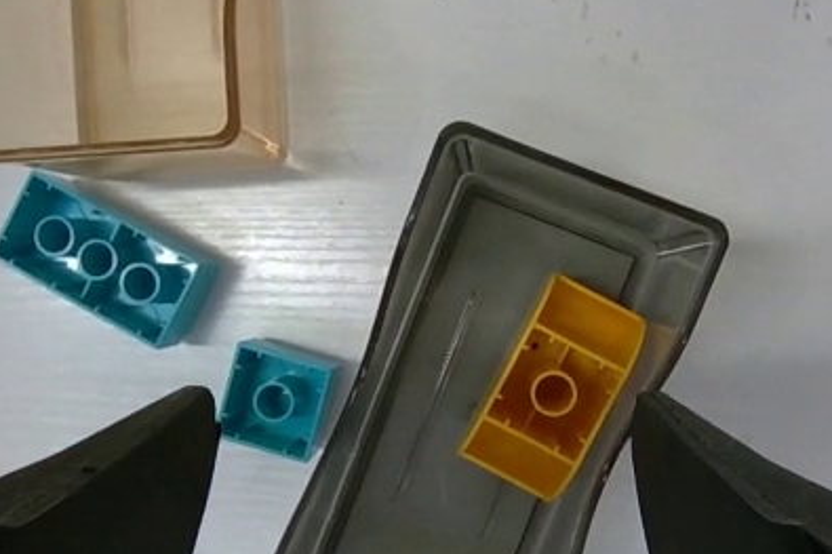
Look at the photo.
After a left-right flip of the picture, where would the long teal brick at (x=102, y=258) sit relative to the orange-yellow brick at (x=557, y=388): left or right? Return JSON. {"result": "right"}
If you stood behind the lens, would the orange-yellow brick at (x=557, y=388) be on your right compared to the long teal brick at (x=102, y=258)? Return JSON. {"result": "yes"}
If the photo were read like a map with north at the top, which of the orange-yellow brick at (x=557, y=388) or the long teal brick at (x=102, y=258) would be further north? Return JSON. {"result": "the long teal brick"}
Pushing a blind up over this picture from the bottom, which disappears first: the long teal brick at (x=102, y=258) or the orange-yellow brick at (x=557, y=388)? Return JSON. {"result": "the orange-yellow brick"}
